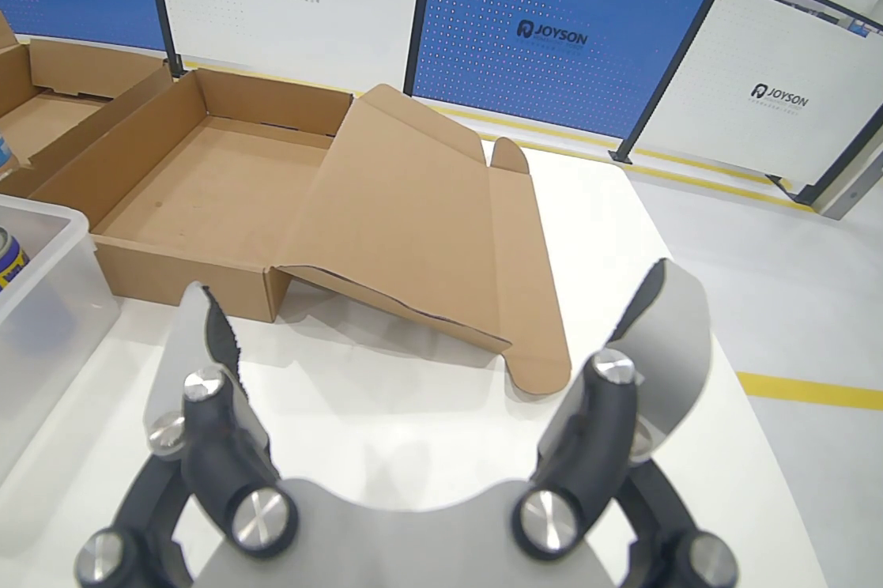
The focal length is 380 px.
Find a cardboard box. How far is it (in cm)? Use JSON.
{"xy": [239, 184], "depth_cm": 43.3}
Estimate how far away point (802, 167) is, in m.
2.37
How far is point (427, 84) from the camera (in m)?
2.35
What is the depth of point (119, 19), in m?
2.19
